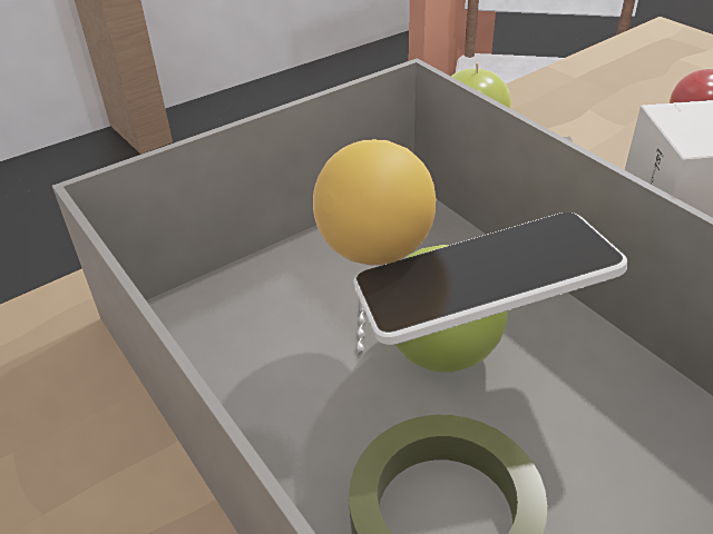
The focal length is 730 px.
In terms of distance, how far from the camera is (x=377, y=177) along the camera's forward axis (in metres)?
0.41

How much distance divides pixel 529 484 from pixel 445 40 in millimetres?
1770

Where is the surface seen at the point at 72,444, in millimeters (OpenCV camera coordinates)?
(-179, 112, 460)

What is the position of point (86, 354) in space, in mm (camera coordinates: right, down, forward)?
(-192, 62, 519)

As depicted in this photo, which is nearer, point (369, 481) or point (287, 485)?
point (369, 481)

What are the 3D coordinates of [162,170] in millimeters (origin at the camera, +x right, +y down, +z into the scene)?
(-134, -66, 503)

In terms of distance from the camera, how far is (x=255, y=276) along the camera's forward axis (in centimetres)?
57.2

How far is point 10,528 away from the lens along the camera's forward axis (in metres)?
0.42

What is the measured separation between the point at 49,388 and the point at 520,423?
315mm

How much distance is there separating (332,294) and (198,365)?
4.49 inches

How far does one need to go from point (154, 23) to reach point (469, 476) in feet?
7.99

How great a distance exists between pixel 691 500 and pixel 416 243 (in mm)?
216

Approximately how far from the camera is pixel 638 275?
48.1cm

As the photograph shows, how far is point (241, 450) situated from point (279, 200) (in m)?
0.30

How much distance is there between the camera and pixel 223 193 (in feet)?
1.79

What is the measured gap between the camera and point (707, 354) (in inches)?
18.08

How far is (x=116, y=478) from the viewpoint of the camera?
440mm

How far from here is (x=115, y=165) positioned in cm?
48.4

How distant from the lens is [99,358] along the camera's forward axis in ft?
1.69
